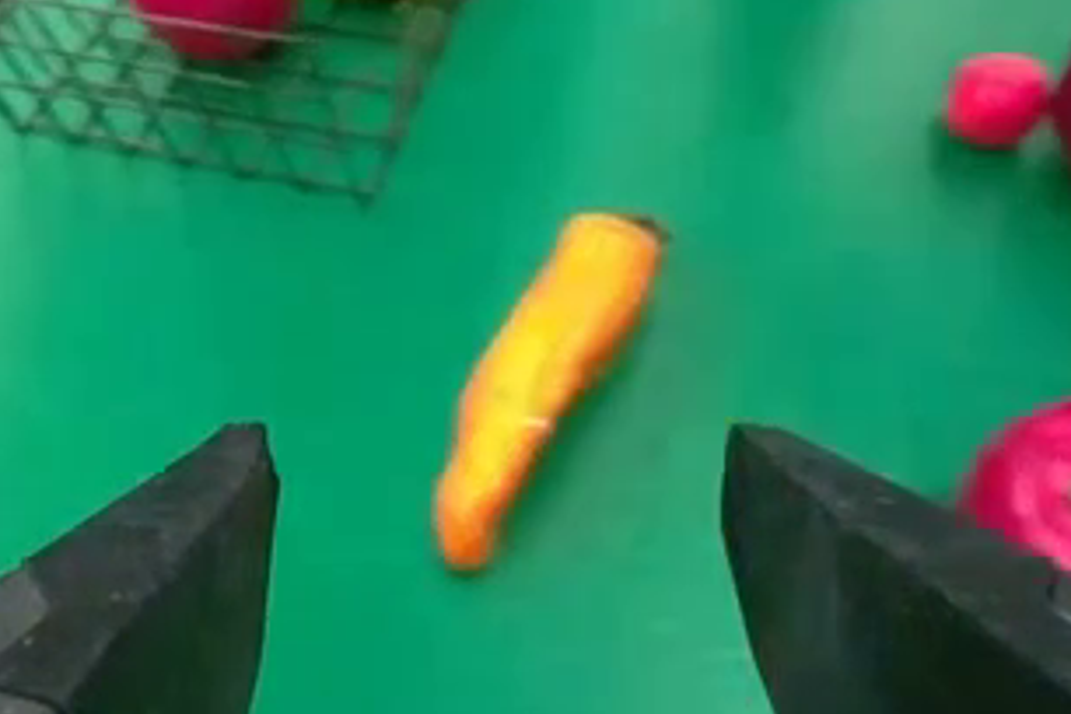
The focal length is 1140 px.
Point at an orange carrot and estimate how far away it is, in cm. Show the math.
Pixel: (572, 320)
Edge pixels: (484, 353), (568, 405)
Span in pixels = sqrt((568 - 484)^2 + (405 - 353)^2) = 99 px
Physical span: about 3.0 cm
Depth = focal length * physical span / span in pixels = 1140 * 3.0 / 99 = 34.5 cm
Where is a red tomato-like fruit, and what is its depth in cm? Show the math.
Pixel: (999, 89)
Edge pixels: (995, 54), (995, 145)
Span in pixels = 145 - 54 = 91 px
Physical span: about 3.2 cm
Depth = focal length * physical span / span in pixels = 1140 * 3.2 / 91 = 40.1 cm
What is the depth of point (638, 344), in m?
0.38
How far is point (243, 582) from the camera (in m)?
0.09
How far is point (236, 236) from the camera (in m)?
0.43
